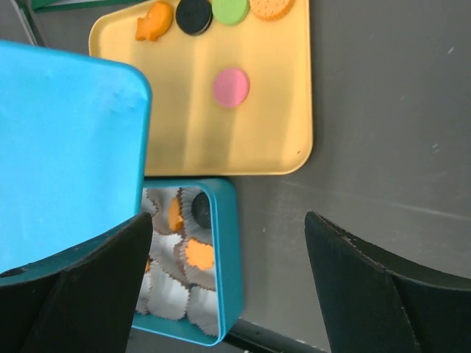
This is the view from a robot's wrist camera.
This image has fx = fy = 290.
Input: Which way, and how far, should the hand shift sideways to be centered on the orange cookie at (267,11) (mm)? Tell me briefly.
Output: About 39 millimetres right, I think.
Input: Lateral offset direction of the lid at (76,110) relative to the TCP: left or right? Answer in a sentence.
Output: Pretty sure it's left.
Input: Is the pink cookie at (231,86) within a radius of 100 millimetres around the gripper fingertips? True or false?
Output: false
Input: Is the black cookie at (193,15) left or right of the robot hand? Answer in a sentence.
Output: That's left.
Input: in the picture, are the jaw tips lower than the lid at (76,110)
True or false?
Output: True.
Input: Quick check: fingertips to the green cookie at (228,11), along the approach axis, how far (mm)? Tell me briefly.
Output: 272 millimetres.
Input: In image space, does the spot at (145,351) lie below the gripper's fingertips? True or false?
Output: True.
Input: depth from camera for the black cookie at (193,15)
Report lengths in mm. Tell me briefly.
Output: Somewhere near 337 millimetres.
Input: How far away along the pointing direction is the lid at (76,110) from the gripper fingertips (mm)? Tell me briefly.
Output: About 100 millimetres.
